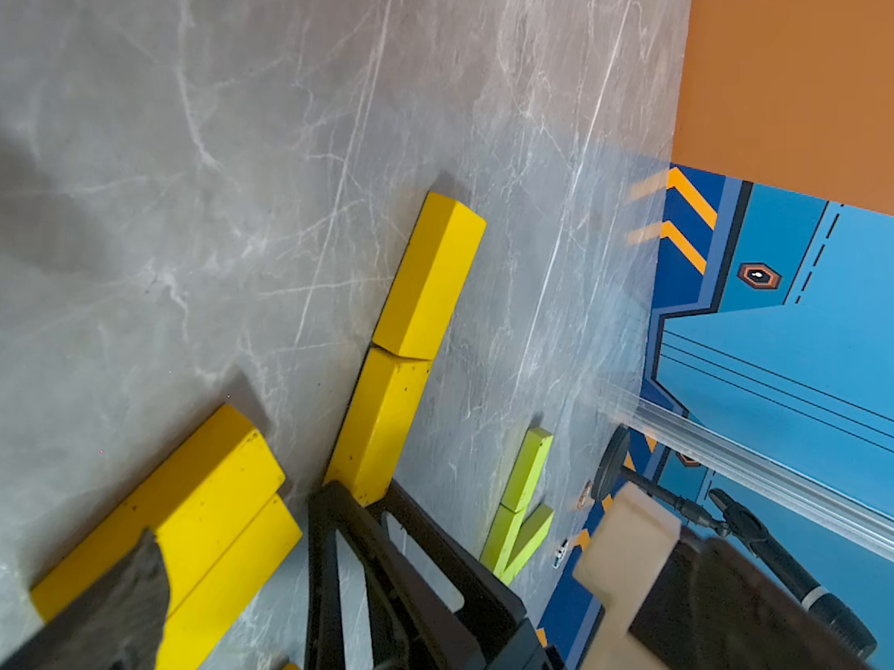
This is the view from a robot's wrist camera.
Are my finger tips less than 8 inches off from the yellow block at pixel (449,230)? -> Yep.
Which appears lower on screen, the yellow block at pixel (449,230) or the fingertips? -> The fingertips.
